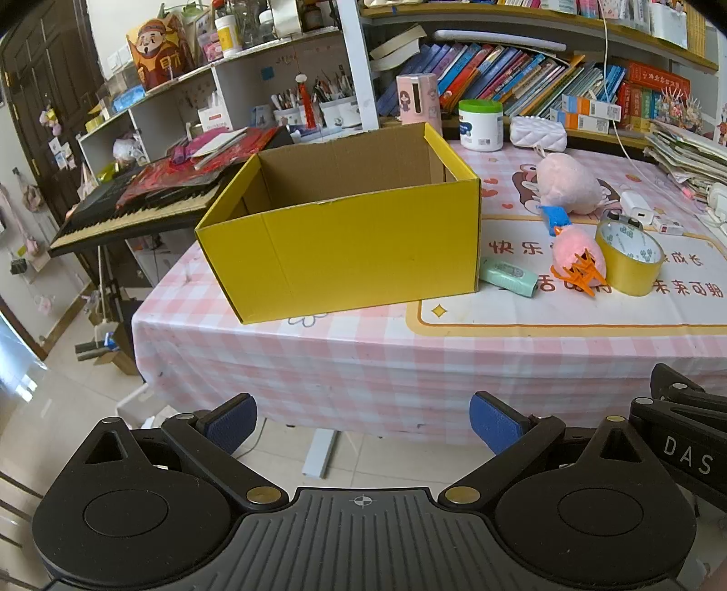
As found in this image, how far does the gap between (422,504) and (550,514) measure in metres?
0.025

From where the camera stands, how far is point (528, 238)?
370mm

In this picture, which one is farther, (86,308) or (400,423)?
(86,308)

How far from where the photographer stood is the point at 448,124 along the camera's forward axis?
2.152 ft

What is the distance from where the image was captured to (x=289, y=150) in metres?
0.408

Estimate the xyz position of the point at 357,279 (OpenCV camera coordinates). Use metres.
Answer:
(-0.006, -0.031, 0.301)

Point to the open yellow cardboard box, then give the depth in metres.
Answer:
[355, 255], 0.282 metres

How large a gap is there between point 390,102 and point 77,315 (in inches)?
99.96

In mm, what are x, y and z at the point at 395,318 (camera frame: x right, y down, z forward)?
(28, 4, 311)

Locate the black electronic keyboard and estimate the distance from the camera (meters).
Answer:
(132, 209), 0.707 meters

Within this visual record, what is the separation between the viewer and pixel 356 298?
317mm

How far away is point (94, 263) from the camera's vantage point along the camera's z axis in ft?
6.097

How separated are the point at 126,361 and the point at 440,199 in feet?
5.065

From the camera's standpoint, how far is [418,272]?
298 millimetres

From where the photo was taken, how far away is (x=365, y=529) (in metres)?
0.051

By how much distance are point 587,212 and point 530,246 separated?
13.4 centimetres

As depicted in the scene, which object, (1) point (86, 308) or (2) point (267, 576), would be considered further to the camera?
(1) point (86, 308)

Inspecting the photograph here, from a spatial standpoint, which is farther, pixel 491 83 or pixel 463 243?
pixel 491 83

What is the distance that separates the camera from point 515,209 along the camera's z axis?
1.388 feet
